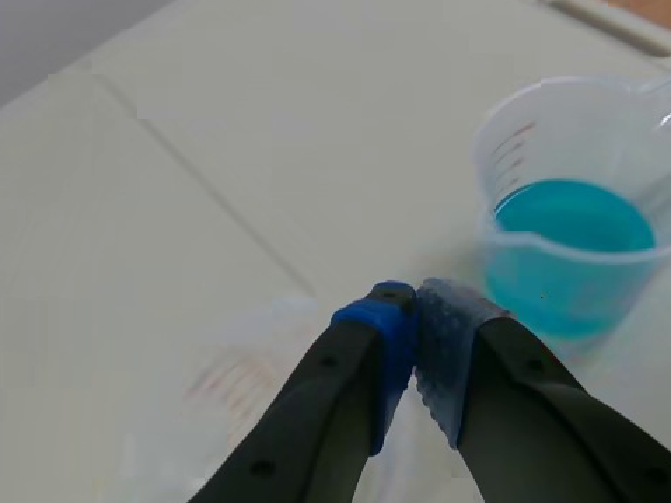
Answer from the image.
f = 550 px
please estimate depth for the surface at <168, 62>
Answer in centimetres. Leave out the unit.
42.5

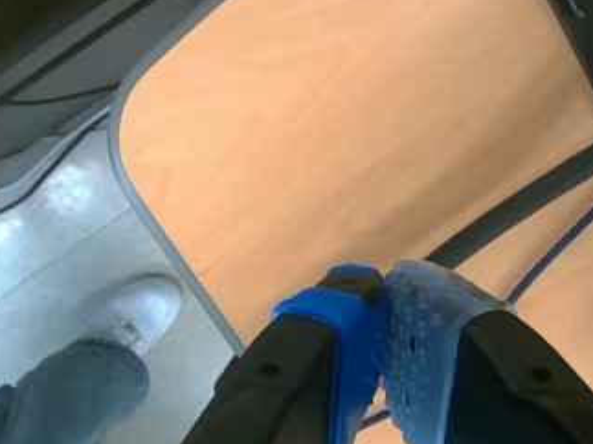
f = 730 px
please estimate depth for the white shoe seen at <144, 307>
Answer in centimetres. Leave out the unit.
115.3

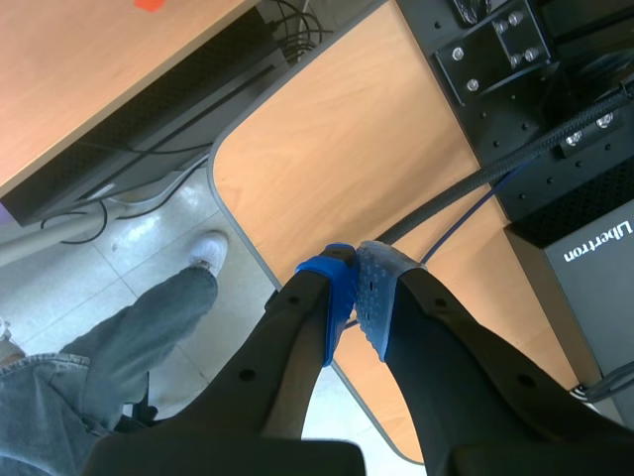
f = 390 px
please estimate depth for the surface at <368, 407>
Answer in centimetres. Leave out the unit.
46.1

